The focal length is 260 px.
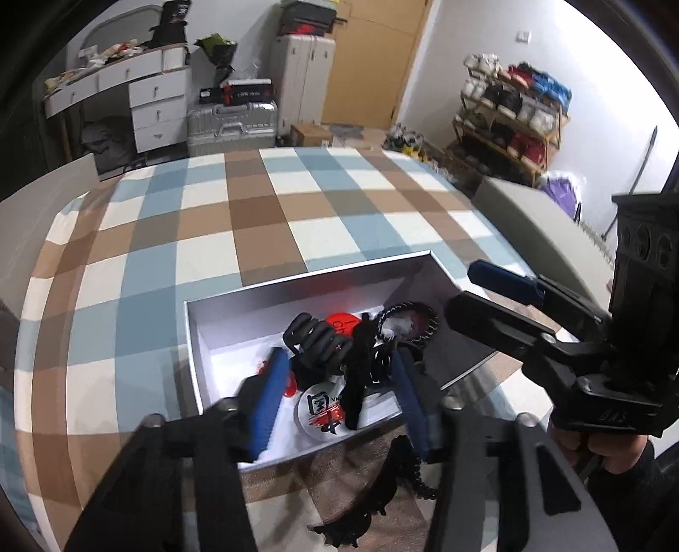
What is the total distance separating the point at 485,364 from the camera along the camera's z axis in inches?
8.43

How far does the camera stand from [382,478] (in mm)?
136

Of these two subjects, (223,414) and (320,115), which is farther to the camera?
(320,115)

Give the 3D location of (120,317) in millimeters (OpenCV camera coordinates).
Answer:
(-194, 24, 170)

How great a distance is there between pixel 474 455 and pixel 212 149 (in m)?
1.414

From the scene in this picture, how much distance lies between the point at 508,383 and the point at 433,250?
179 millimetres

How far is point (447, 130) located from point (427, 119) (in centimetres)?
25.0

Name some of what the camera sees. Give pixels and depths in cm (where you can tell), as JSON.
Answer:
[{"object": "black beaded bracelet", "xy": [410, 467]}, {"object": "black strap", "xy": [357, 382], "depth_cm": 14.5}, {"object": "tablecloth", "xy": [297, 204], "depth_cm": 31.1}, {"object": "red round badge", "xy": [340, 323]}, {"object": "black chain bracelet", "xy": [414, 319]}, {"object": "open silver box", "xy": [306, 278], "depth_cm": 15.9}]

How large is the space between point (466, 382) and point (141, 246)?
352 mm

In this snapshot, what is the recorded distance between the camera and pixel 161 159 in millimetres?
1152

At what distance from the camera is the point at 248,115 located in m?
1.010

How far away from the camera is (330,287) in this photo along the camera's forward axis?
177 mm

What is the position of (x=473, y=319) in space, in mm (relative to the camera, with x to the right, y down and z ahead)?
(57, 13, 101)

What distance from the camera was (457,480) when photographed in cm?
4.4

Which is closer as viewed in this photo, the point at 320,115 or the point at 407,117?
the point at 320,115

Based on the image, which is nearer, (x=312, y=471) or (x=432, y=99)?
(x=312, y=471)

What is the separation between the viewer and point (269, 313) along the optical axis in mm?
170

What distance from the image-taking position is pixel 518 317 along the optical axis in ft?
0.295
